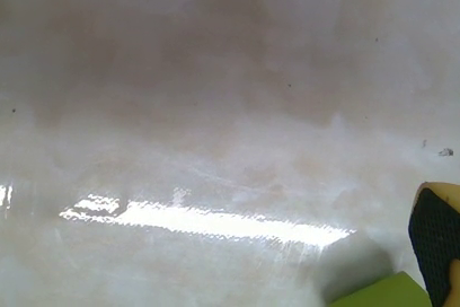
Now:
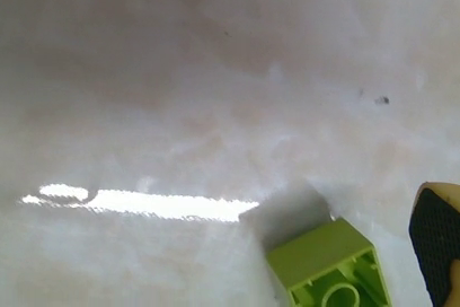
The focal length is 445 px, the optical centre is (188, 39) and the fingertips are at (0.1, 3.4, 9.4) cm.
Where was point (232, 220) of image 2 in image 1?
[291, 269]
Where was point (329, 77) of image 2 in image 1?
[392, 127]
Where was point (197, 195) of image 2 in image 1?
[256, 240]
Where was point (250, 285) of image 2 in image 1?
out of view
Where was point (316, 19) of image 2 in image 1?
[379, 71]
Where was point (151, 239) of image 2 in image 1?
[211, 286]
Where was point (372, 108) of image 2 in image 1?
[436, 160]
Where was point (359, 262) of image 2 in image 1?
out of view
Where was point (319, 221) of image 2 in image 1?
[381, 275]
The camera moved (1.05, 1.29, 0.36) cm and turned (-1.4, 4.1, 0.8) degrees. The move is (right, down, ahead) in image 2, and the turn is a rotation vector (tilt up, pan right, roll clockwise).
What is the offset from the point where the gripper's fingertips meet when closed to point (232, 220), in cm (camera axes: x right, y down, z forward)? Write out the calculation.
Match in image 1: (291, 269)
Lens distortion: small
With the camera's turn undone = (291, 269) rotated by (1.4, -4.1, -0.8) degrees = (260, 251)
Parallax in y = 251 − 220 = 31 px
Pixels from centre = 251 − 39 = 212 px
Depth = (focal length × move down − pixels from centre × move ahead) ÷ parallax = (445 × 1.29 − 212 × 0.36) ÷ 31 = (574.05 − 76.32) ÷ 31 = 497.73 ÷ 31 = 16.1 cm
Right of the camera = (x − centre x) × depth ÷ focal length = (232 − 188) × 16.1 ÷ 445 = 1.6 cm
Down from the camera = (y − centre y) × depth ÷ focal length = (220 − 39) × 16.1 ÷ 445 = 6.5 cm
From the fingertips = (right, down, depth) − fingertips = (1.6, 6.5, 16.1) − (0.1, 3.4, 9.4) = (1.5, 3.1, 6.7) cm
Between the fingers? no
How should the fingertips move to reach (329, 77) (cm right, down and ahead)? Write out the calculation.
Match in image 1: (392, 127)
Lens distortion: small
With the camera's turn undone = (392, 127) rotated by (1.4, -4.1, -0.8) degrees = (355, 111)
Parallax in y = 111 − 77 = 34 px
Pixels from centre = 111 − 39 = 72 px
Depth = (focal length × move down − pixels from centre × move ahead) ÷ parallax = (445 × 1.29 − 72 × 0.36) ÷ 34 = (574.05 − 25.92) ÷ 34 = 548.13 ÷ 34 = 16.1 cm
Right of the camera = (x − centre x) × depth ÷ focal length = (329 − 188) × 16.1 ÷ 445 = 5.1 cm
Down from the camera = (y − centre y) × depth ÷ focal length = (77 − 39) × 16.1 ÷ 445 = 1.4 cm
From the fingertips = (right, down, depth) − fingertips = (5.1, 1.4, 16.1) − (0.1, 3.4, 9.4) = (5.0, -2.0, 6.7) cm
Between the fingers? no
